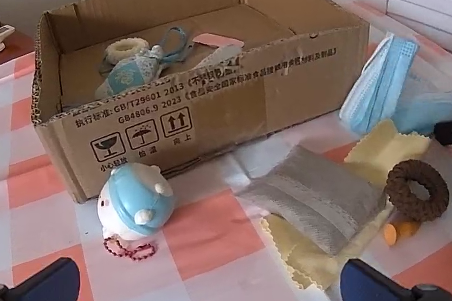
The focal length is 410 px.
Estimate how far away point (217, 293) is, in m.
0.227
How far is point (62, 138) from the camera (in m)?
0.243
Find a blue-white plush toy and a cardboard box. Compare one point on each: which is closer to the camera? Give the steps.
Blue-white plush toy: pixel (134, 204), depth ~ 23.3 cm
Cardboard box: pixel (300, 60), depth ~ 27.6 cm
Comparison: 23.3 < 27.6
Answer: blue-white plush toy
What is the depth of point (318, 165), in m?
0.262
